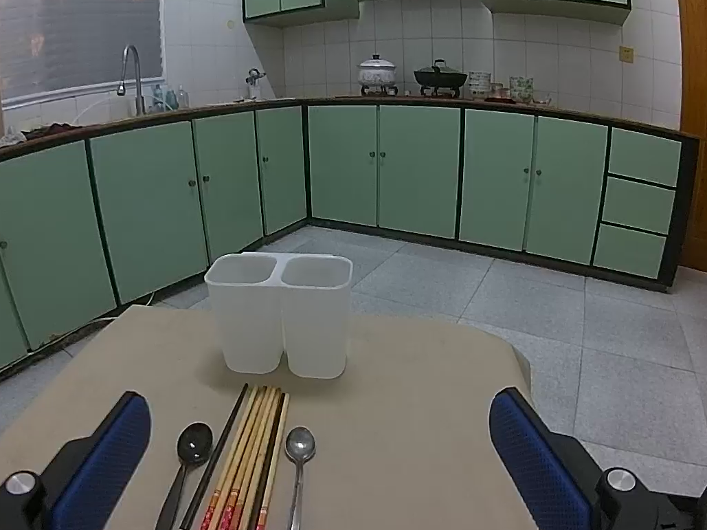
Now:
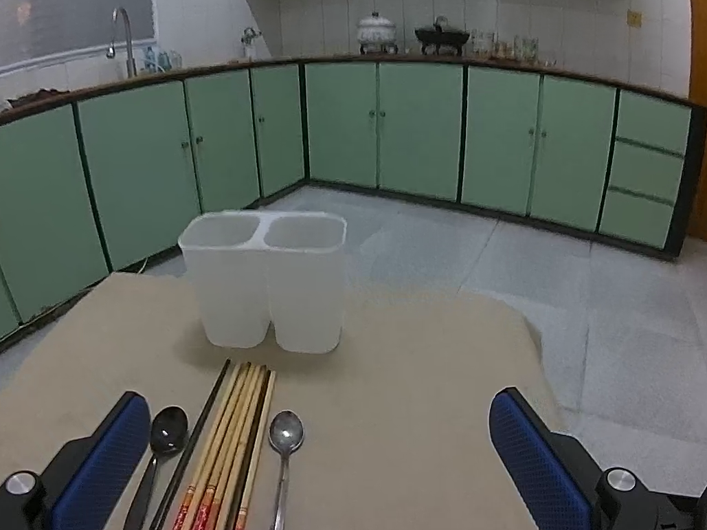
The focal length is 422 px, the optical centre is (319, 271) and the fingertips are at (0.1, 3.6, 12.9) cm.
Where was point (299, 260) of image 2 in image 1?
[310, 296]
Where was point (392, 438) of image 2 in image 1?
[395, 449]
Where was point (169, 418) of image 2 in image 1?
[195, 432]
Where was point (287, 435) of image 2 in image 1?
[301, 446]
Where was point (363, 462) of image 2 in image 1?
[369, 469]
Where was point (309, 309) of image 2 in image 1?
[319, 340]
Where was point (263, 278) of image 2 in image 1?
[278, 312]
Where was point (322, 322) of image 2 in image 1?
[330, 350]
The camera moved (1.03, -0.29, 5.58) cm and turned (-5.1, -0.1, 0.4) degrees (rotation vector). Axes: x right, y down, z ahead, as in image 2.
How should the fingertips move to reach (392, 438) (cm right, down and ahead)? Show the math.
In image 1: (395, 449)
Lens distortion: too large to triangulate
Depth by eye ≈ 31.6 cm
Right of the camera ≈ 5.8 cm
Down from the camera ≈ 13.4 cm
From the fingertips = (right, down, depth) − fingertips = (5.8, 13.4, 31.6) − (0.1, 3.6, 12.9) = (5.7, 9.8, 18.7) cm
Between the fingers? no
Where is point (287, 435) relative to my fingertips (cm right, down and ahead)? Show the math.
In image 1: (301, 446)
Lens distortion: too large to triangulate
Depth by eye ≈ 31.5 cm
Right of the camera ≈ -2.5 cm
Down from the camera ≈ 13.0 cm
From the fingertips = (right, down, depth) − fingertips = (-2.5, 13.0, 31.5) − (0.1, 3.6, 12.9) = (-2.6, 9.4, 18.6) cm
Between the fingers? no
